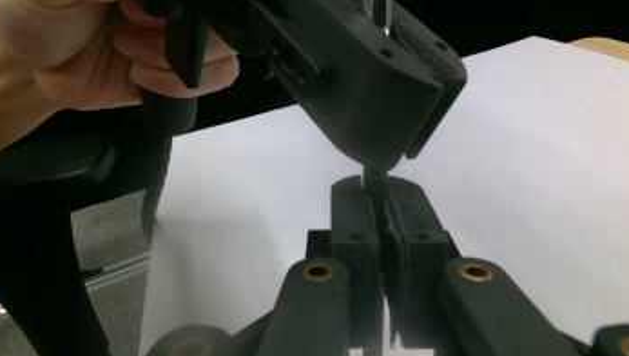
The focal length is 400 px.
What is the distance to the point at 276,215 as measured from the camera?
0.31 meters

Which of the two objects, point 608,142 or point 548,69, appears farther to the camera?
point 548,69

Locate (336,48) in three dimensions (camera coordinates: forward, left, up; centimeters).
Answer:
(8.2, -0.5, 2.7)

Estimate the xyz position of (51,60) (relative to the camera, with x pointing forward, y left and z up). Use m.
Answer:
(0.157, 0.100, 0.045)

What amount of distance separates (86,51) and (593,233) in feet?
0.93

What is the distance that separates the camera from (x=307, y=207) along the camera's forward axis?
0.31 meters

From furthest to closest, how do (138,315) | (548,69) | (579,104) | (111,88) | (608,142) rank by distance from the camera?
(138,315)
(548,69)
(579,104)
(608,142)
(111,88)

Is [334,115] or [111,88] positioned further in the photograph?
[111,88]

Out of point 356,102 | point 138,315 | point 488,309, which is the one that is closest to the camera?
point 488,309

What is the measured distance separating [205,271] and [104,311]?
1.08 m

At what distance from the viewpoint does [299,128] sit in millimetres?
427

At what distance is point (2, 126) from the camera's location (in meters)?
0.20

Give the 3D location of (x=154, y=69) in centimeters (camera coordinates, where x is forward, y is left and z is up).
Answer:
(15.8, 6.2, 4.2)

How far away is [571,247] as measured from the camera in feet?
0.74

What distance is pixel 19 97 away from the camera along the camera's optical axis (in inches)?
7.47

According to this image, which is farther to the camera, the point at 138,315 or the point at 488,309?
the point at 138,315

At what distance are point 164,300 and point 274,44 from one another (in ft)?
0.72

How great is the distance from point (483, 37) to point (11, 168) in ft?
3.06

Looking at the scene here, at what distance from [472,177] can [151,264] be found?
250mm

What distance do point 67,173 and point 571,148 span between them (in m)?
0.40

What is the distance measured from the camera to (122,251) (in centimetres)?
137.2

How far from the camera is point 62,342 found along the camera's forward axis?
42.3 cm

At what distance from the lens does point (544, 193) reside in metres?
0.27
